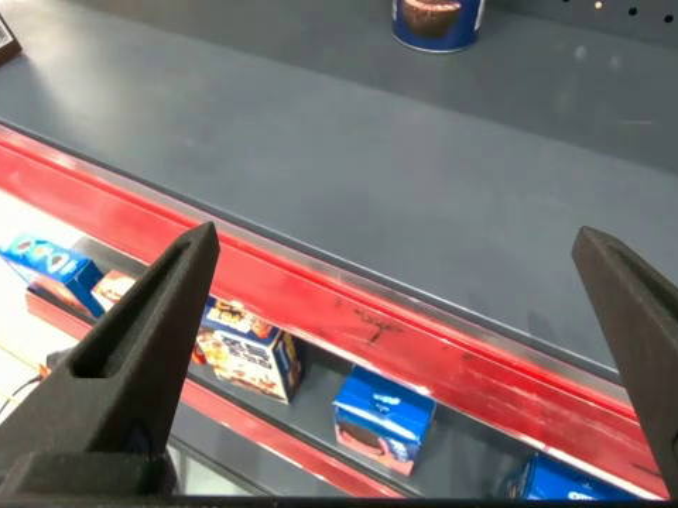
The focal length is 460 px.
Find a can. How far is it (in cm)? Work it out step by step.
Position in the image: (435, 23)
Endpoints: (393, 26), (479, 26)
Apparent size = 479 - 393 = 86 px
True size ≈ 6.7 cm
Distance from the camera = focal length × true size / apparent size = 460 × 6.7 / 86 = 35.8 cm
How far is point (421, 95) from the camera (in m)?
0.321
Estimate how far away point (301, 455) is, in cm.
52.2
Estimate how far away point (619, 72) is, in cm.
34.8
